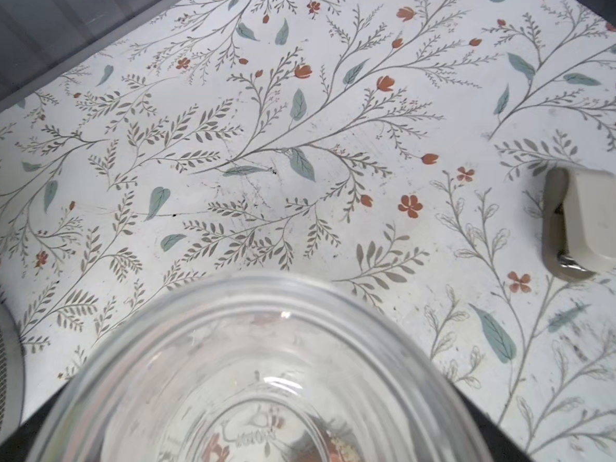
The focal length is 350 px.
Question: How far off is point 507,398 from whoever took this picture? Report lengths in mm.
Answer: 237 mm

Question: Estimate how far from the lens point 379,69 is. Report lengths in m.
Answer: 0.312 m

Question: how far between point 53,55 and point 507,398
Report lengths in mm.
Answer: 521 mm

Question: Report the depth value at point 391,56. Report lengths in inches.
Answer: 12.4 in

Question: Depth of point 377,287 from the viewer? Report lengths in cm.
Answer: 26.2 cm

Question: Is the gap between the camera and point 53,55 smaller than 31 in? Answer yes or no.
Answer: yes

